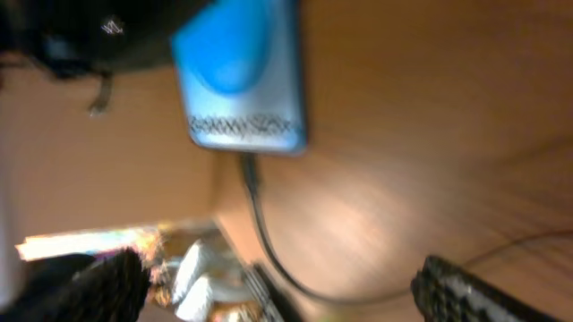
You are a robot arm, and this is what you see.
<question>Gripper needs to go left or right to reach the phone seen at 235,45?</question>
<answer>Left.</answer>
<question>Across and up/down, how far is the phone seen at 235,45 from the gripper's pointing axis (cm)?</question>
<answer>Left: 2.3 cm, up: 6.4 cm.</answer>
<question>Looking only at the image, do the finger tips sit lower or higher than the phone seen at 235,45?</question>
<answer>Lower.</answer>
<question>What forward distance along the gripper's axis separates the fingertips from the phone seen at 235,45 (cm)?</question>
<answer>7.2 cm.</answer>
